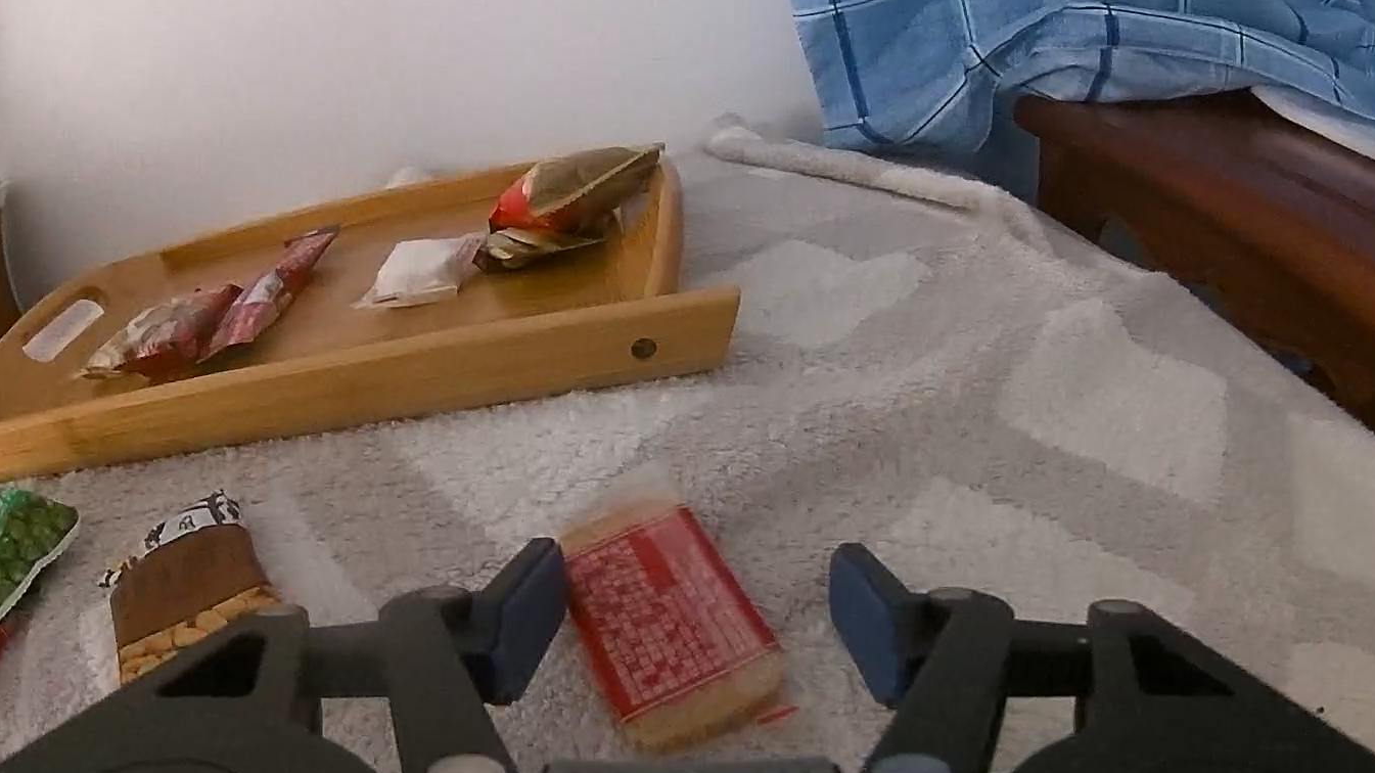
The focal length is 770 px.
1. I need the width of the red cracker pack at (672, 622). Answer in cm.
3.6
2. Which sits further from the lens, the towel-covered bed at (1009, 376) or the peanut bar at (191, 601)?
towel-covered bed
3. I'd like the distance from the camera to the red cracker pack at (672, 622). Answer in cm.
15.3
